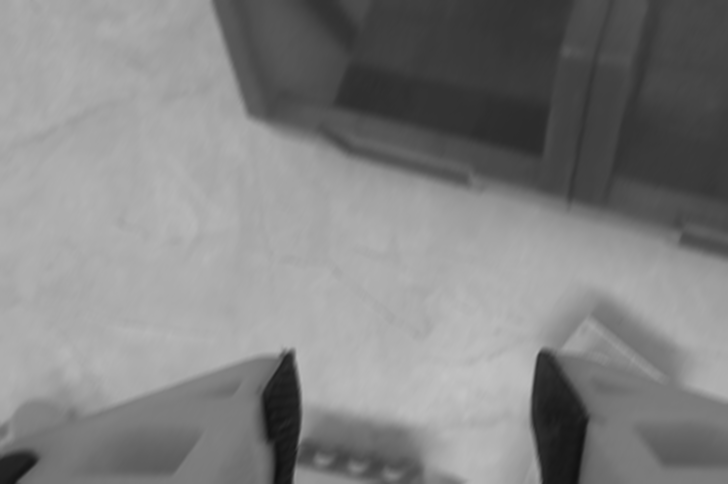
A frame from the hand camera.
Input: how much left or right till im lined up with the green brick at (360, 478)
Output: Left by 2 centimeters.
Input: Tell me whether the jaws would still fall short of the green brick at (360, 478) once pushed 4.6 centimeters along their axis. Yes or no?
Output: Yes.
